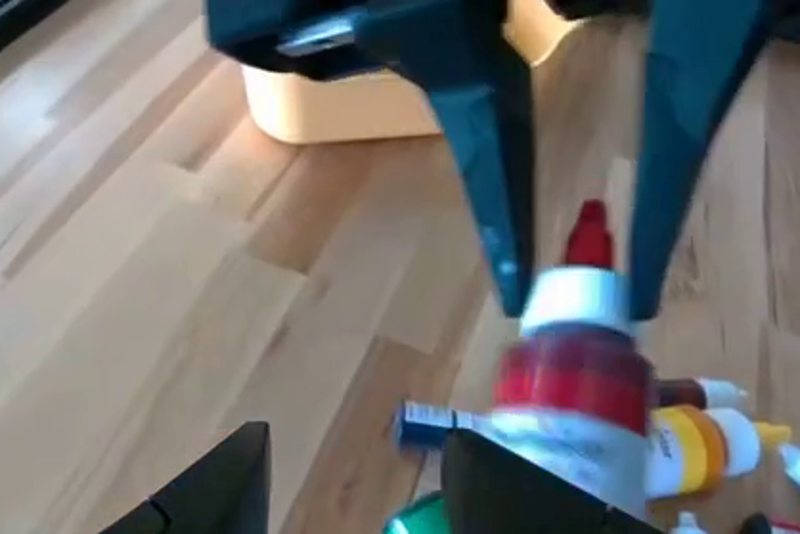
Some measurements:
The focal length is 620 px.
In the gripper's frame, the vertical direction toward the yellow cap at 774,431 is down.
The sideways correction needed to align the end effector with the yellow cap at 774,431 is 0.194 m to the right.
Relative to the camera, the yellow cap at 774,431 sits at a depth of 0.271 m.
